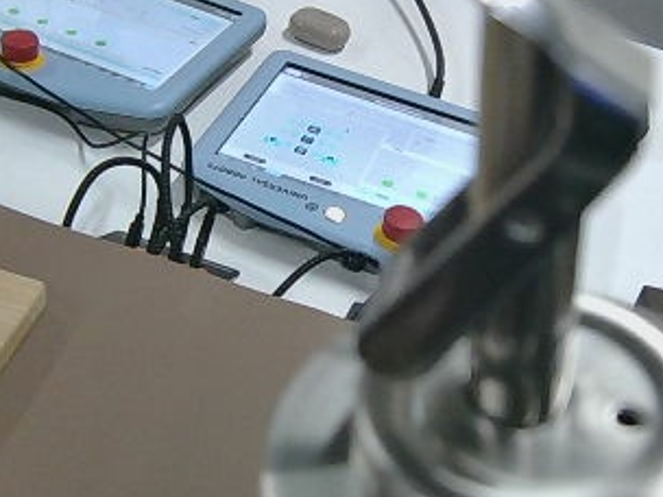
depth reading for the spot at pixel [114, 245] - 55.9 centimeters
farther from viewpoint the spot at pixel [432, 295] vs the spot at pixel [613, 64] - the spot at pixel [432, 295]
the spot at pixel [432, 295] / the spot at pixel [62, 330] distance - 38.5 centimeters
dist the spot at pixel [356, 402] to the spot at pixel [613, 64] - 7.9 centimeters
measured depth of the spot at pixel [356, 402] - 18.1 centimeters
